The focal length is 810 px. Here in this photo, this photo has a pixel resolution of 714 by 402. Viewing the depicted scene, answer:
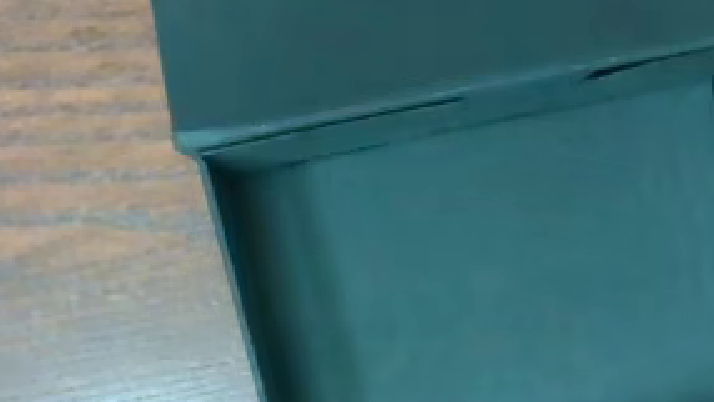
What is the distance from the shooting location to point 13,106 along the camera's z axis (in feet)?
1.013

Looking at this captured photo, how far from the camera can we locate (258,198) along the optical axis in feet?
1.010

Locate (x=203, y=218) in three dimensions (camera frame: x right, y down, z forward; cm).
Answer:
(-5.5, 0.7, 31.0)

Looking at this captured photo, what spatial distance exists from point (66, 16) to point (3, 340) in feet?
0.385

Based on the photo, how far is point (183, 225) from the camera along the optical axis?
0.309 meters

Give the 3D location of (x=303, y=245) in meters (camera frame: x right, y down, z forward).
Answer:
(-0.019, 0.017, 0.308)

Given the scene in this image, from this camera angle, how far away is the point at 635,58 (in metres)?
0.232

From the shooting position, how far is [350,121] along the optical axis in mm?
232

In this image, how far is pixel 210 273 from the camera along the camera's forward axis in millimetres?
309

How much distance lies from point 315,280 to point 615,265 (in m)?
0.118

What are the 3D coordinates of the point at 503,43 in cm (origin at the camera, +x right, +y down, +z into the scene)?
(4.3, -4.5, 23.6)

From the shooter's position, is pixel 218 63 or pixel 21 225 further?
pixel 21 225

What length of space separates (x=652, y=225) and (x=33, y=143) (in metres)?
0.233

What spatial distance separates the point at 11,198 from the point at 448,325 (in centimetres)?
16.3

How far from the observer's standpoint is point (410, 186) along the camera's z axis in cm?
31.1

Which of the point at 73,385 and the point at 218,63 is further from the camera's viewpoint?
the point at 73,385

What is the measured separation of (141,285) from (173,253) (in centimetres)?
1.7

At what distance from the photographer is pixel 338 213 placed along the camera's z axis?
30.9cm

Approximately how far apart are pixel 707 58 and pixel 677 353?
0.406 feet

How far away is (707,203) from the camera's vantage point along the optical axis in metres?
0.315
